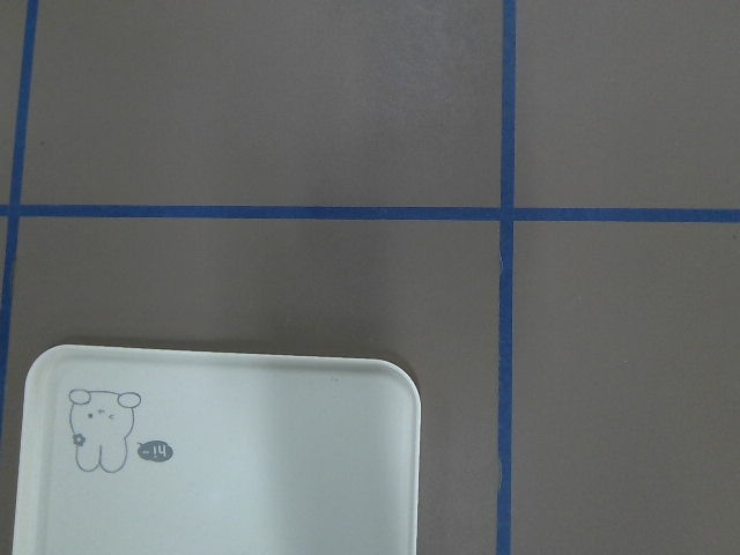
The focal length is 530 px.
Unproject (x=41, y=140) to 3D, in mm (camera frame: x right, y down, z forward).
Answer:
(-277, -114, 448)

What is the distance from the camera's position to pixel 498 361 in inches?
15.82

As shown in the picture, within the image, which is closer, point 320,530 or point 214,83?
point 320,530

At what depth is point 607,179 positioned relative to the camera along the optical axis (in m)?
0.403

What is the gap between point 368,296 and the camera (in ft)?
1.359

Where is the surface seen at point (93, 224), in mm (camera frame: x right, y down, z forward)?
(-228, -42, 439)

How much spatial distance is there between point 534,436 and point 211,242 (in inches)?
11.48

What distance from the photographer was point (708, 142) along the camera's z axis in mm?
398

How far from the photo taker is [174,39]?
443mm

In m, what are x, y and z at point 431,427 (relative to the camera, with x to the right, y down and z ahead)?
(0.047, 0.115, 0.403)

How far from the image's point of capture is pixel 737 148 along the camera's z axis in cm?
39.6

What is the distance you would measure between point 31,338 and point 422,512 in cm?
34.3

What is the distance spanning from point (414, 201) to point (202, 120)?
0.186 metres

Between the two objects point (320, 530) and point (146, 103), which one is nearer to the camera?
point (320, 530)

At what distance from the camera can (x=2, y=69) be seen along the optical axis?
1.495 feet

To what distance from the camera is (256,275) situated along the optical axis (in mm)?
424

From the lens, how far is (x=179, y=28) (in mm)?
443

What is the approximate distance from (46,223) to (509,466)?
41.8 centimetres

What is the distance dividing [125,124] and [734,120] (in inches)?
18.82

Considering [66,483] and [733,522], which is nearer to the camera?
[733,522]

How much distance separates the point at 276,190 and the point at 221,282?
86 millimetres
